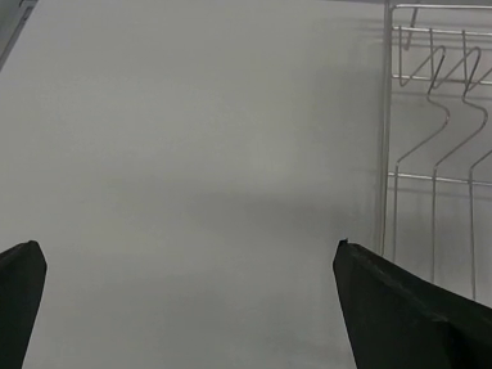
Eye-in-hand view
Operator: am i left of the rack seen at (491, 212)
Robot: yes
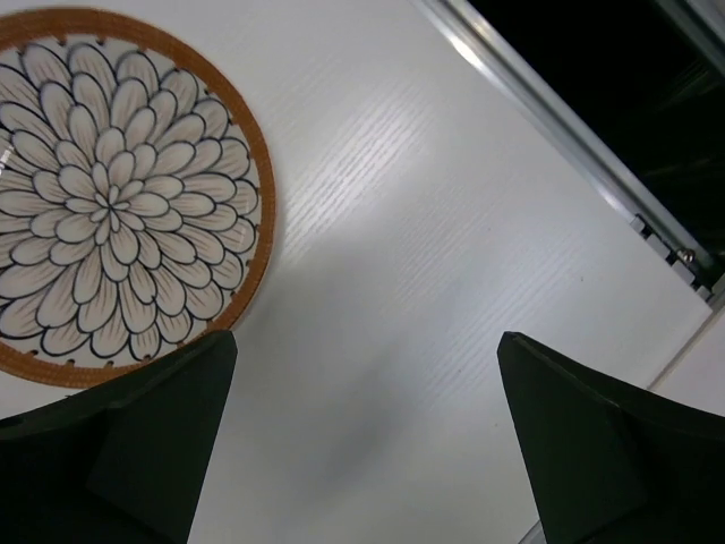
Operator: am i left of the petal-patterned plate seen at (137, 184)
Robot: no
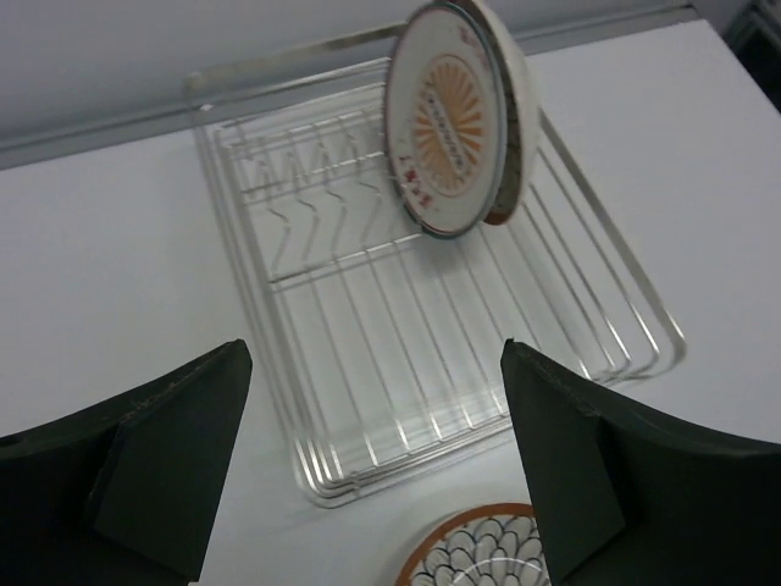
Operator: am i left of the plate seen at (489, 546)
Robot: yes
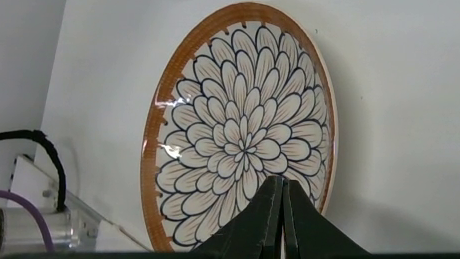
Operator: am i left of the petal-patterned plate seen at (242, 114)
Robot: no
